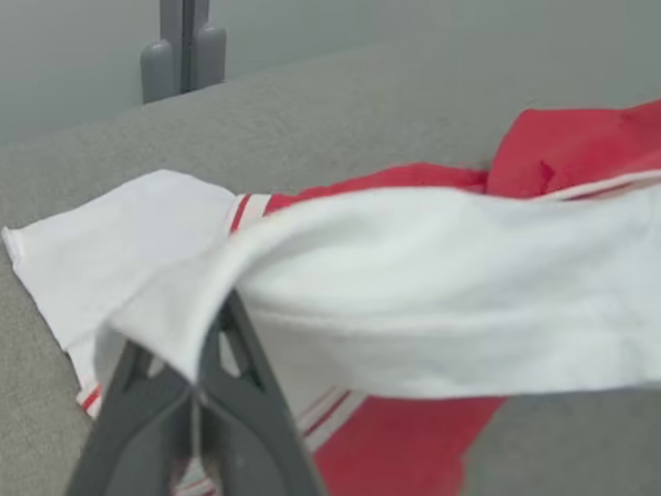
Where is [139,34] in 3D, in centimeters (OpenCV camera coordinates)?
(-20.6, -23.2, 67.1)

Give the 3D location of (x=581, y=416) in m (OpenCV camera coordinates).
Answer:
(0.113, 0.078, 0.319)

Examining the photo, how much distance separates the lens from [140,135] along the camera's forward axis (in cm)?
41.1

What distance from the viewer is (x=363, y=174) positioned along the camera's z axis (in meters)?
0.402

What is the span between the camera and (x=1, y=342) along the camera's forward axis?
286mm

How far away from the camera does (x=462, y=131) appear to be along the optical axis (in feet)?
1.468

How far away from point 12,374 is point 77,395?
36mm

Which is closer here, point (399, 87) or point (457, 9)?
point (399, 87)

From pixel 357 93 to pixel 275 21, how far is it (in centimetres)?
36.7

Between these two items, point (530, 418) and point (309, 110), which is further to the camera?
point (309, 110)

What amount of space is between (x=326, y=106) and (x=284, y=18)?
38.4 centimetres

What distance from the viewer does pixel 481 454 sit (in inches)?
11.65

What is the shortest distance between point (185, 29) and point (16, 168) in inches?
15.51

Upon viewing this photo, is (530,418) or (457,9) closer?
(530,418)

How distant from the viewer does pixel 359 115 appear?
1.465ft

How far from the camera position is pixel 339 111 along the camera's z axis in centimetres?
45.0

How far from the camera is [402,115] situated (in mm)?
451
